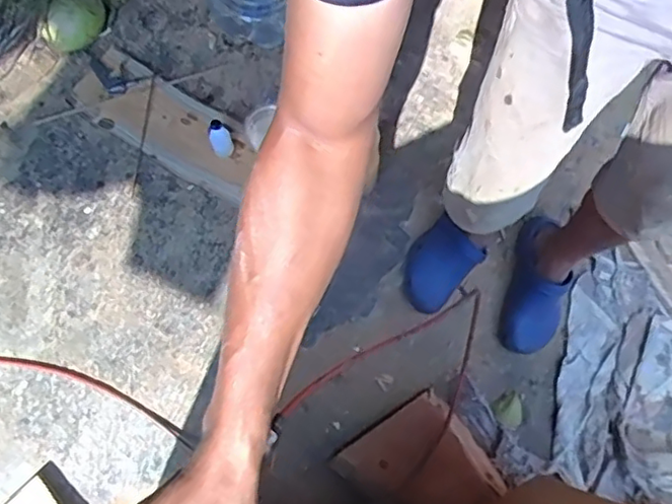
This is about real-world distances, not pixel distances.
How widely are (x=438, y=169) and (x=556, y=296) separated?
0.35 metres

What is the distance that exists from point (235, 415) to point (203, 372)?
75.6 centimetres

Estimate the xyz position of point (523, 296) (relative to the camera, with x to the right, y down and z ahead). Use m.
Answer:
(0.374, 0.088, 1.272)

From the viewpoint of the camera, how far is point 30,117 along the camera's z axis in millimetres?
1293

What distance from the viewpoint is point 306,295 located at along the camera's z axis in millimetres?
477

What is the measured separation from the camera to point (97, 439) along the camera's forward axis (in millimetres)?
1149

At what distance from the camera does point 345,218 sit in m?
0.49

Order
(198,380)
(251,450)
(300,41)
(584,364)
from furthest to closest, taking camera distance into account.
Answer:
(584,364), (198,380), (251,450), (300,41)

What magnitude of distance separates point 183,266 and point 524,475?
30.48 inches

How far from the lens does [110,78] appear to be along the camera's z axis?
1320 mm

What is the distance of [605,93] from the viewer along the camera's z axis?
2.373 ft

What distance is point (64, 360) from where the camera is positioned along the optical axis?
1.18 meters

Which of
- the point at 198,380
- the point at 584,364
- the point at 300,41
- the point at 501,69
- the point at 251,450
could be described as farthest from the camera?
the point at 584,364

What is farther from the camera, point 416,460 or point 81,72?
point 81,72

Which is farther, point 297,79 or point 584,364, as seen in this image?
point 584,364

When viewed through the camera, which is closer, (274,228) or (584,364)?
(274,228)

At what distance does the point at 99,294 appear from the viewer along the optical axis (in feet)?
3.98

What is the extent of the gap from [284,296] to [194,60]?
39.82 inches

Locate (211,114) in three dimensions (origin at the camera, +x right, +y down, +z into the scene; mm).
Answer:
(-266, -293, 1307)

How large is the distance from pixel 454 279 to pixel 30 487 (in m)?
0.87

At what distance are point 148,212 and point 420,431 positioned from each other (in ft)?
2.26

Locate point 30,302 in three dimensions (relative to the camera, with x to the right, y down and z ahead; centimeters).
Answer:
(-59.9, 9.9, 120.7)

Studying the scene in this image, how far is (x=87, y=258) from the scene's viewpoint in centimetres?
123.5
